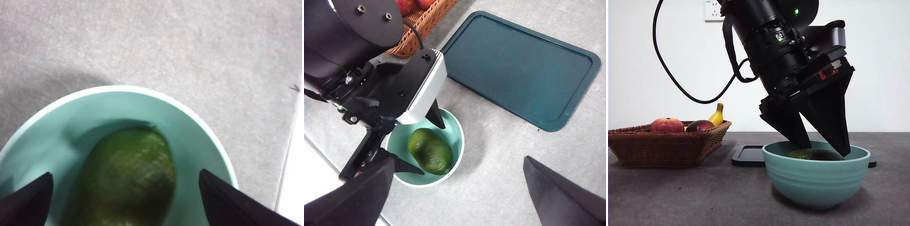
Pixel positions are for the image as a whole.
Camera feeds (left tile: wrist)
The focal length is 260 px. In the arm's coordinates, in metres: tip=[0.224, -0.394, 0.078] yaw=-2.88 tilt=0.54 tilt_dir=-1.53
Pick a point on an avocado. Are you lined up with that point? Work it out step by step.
Avocado: pixel (123, 190)
Spot straight below the gripper: (128, 178)
Gap right in the picture ≈ -0.003 m
Gap up in the picture ≈ -0.007 m
Picture right, in the arm's axes = (cos(yaw), sin(yaw)) = (cos(-2.88), sin(-2.88)) = (-0.966, -0.259)
Picture up, in the arm's axes = (-sin(yaw), cos(yaw)) = (0.259, -0.966)
Move = gap right × picture right + gap up × picture up = -0.003 × (-0.966, -0.259) + (-0.007) × (0.259, -0.966) = (0.001, 0.008) m
New position = tip + move = (0.224, -0.394) + (0.001, 0.008) = (0.225, -0.386) m
Length of the move = √(0.001² + 0.008²) = 0.008 m
Lined up (within 0.02 m)? 0.008 < 0.02, so yes
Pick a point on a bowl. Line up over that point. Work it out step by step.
Bowl: pixel (54, 132)
Spot straight below the gripper: (128, 178)
Gap right in the picture ≈ -0.038 m
Gap up in the picture ≈ 0.023 m
Picture right, in the arm's axes = (cos(yaw), sin(yaw)) = (cos(-2.88), sin(-2.88)) = (-0.966, -0.259)
Picture up, in the arm's axes = (-sin(yaw), cos(yaw)) = (0.259, -0.966)
Move = gap right × picture right + gap up × picture up = -0.038 × (-0.966, -0.259) + 0.023 × (0.259, -0.966) = (0.043, -0.012) m
New position = tip + move = (0.224, -0.394) + (0.043, -0.012) = (0.267, -0.406) m
Length of the move = √(0.043² + (-0.012)²) = 0.045 m
Already lined up (within 0.02 m)? 0.045 ≥ 0.02, so no
